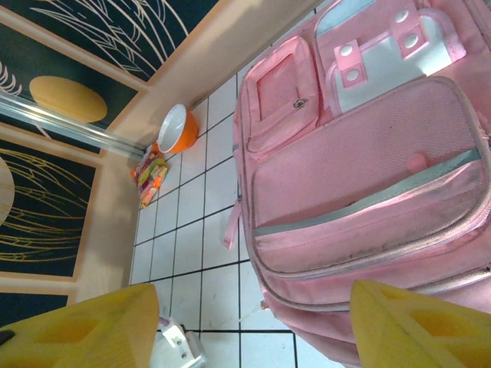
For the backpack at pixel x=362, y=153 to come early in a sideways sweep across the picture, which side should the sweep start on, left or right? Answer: Right.
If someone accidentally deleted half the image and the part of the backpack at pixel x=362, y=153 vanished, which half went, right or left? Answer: Right.
